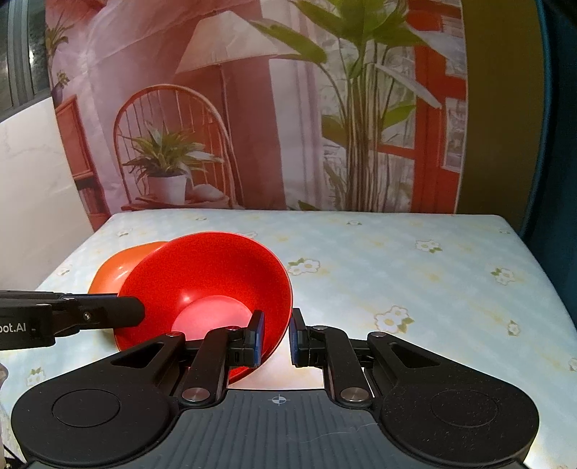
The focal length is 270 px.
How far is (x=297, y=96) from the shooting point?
464mm

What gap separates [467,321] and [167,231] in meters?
0.539

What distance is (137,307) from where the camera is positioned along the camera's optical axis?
142 millimetres

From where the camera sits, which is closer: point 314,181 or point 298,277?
point 298,277

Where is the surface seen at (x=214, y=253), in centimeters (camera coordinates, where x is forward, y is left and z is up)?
(18.7, 4.3, 0.0)

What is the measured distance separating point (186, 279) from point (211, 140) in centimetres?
48.3

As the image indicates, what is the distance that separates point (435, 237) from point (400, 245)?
7.6 centimetres

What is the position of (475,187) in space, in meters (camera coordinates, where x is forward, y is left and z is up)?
(0.441, -0.423, 0.139)

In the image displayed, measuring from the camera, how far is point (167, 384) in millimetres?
66

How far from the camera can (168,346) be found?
0.080 m

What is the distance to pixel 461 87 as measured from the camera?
0.338 meters

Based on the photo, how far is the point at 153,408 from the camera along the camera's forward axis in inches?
1.84

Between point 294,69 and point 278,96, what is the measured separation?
0.212 feet

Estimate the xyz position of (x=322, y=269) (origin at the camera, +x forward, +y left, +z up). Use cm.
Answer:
(36.9, -6.4, -2.3)

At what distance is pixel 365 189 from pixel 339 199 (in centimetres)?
6.4

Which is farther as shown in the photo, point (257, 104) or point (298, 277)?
point (257, 104)

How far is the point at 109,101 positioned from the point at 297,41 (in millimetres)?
552

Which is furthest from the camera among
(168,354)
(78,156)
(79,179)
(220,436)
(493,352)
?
(79,179)

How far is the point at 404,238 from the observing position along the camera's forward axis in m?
0.404

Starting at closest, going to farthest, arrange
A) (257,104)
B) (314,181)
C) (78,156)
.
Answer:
(257,104), (314,181), (78,156)

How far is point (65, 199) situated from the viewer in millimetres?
907

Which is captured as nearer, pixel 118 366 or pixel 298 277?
pixel 118 366

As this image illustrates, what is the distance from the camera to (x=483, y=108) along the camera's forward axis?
0.347 m
